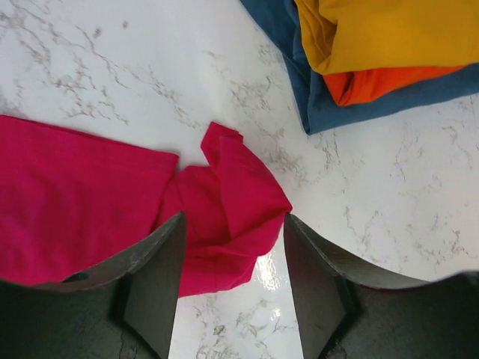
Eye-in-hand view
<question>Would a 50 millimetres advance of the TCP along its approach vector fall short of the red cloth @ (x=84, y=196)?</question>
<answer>Yes</answer>
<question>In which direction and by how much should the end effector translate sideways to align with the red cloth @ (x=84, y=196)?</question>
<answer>Left 132 millimetres</answer>
